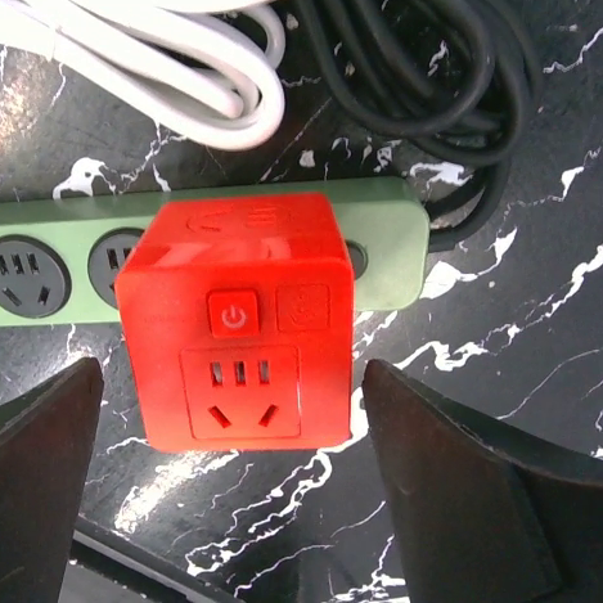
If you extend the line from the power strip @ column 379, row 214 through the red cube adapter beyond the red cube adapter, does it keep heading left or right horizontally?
Left.
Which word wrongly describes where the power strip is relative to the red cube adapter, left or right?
Left.
